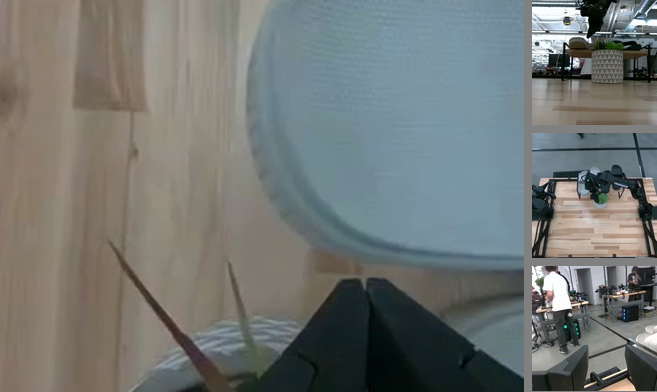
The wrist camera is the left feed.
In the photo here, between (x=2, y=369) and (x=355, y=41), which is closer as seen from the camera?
(x=355, y=41)

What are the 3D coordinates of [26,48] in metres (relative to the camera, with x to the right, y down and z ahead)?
(-0.129, -0.081, 0.318)

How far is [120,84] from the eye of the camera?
315mm

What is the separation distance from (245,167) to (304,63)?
0.623 ft

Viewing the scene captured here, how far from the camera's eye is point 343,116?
12.1cm

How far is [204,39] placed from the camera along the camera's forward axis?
31.8 centimetres

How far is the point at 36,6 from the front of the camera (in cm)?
32.1

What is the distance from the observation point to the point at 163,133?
1.023 ft

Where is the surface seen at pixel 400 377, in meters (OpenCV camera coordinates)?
(0.019, 0.025, 0.075)

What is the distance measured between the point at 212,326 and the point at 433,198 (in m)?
0.20

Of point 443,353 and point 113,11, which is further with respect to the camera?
point 113,11

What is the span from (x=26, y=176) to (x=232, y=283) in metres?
0.13

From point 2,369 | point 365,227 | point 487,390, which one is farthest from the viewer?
point 2,369

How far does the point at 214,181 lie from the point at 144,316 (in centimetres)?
8.1

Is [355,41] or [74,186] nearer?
[355,41]

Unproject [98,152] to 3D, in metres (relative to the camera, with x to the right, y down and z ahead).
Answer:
(-0.088, -0.024, 0.311)

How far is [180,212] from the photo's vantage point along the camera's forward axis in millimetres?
307

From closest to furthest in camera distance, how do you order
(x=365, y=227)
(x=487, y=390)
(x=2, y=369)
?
(x=487, y=390) < (x=365, y=227) < (x=2, y=369)

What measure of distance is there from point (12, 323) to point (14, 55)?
146 millimetres

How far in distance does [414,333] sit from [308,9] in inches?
3.01

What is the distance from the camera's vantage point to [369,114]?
0.402 feet

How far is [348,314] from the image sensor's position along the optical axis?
8.6 centimetres

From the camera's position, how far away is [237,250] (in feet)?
1.00
